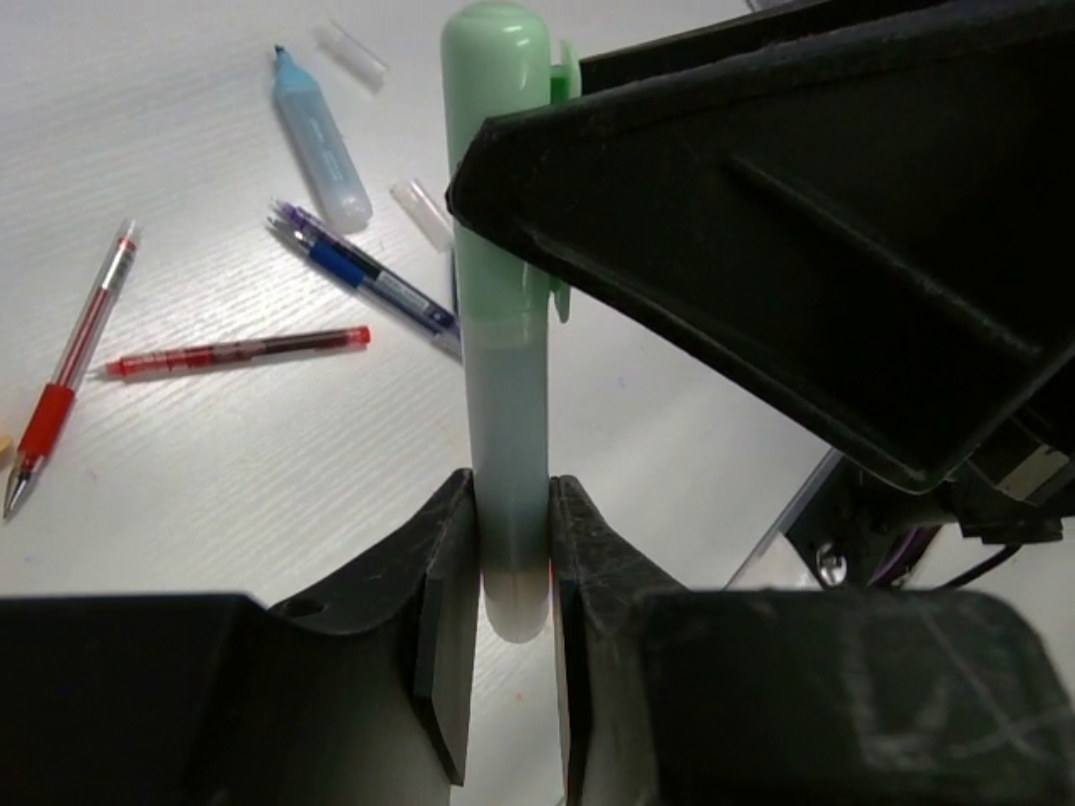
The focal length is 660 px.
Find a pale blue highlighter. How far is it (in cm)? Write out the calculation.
Location: (345, 205)
Edge pixels: (278, 45), (355, 230)
Size in the image = √((355 - 278)² + (230 - 45)²) = 200 px
Physical size ≈ 10.7 cm
Distance = focal length · physical size / size in the image = 660 · 10.7 / 200 = 35.3 cm
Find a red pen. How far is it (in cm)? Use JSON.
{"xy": [57, 398], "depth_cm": 26.2}
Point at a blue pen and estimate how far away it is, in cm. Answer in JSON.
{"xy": [296, 227], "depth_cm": 33.1}
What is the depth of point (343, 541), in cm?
31.0
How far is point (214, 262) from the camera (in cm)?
31.1
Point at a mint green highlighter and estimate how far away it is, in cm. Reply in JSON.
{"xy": [494, 42], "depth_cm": 8.2}
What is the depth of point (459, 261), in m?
0.103
